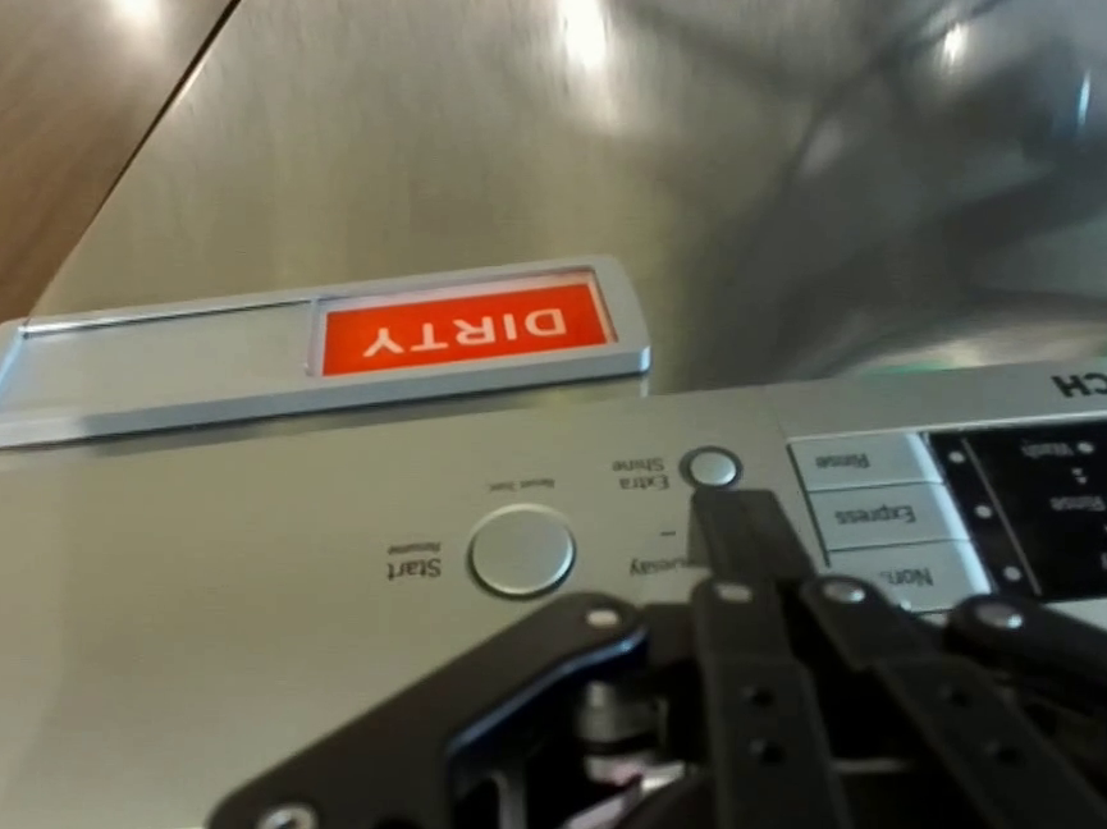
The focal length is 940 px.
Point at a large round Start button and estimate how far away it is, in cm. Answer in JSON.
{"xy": [521, 552], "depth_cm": 18.7}
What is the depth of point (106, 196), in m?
0.38
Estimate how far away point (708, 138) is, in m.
0.39
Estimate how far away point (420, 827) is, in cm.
8.7
